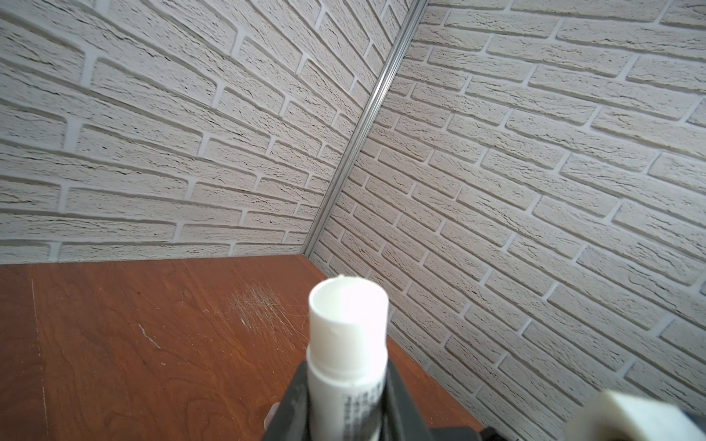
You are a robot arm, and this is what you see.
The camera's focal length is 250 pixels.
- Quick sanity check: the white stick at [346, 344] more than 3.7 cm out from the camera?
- Yes
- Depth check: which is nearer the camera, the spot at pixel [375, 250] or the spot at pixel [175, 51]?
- The spot at pixel [175, 51]
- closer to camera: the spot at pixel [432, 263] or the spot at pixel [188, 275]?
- The spot at pixel [188, 275]
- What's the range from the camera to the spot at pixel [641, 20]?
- 46.9 cm
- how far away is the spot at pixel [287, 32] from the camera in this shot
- 50.4 cm
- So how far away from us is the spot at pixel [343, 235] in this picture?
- 82.8 cm
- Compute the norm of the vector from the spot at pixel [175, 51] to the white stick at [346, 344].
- 52.4 cm
